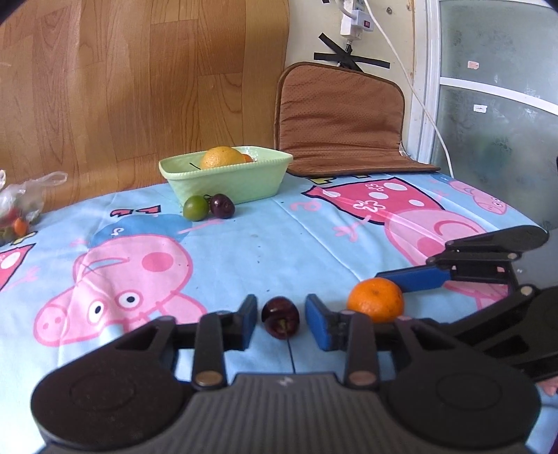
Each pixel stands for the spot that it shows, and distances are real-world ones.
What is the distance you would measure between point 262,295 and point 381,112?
0.60 m

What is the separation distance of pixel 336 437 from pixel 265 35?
1.837 ft

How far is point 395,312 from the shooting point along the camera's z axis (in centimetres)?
14.4

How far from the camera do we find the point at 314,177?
441mm

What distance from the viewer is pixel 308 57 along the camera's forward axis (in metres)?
0.47

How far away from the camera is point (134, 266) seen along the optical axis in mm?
208

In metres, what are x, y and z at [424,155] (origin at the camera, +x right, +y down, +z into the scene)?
(0.404, -0.245, 0.650)

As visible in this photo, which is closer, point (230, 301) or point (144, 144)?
point (230, 301)

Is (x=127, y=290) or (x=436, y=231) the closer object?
(x=127, y=290)

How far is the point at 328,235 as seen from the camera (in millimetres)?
261

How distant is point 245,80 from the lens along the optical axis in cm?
44.3

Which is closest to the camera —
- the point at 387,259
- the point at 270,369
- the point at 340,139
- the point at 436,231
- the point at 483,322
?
the point at 483,322

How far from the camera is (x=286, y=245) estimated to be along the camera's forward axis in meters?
0.24

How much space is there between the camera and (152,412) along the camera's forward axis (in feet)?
0.14

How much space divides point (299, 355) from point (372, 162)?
49.1cm

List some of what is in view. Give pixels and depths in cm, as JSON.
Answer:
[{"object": "brown cushion", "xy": [340, 118], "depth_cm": 54.9}, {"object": "dark red plum", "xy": [280, 317], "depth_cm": 14.6}, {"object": "pale green dish", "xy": [226, 178], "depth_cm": 29.4}, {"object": "green plum", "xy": [196, 207], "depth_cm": 27.8}]

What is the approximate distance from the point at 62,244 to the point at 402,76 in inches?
32.96

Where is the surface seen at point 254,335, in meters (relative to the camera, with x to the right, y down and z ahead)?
(-0.020, 0.060, 0.155)
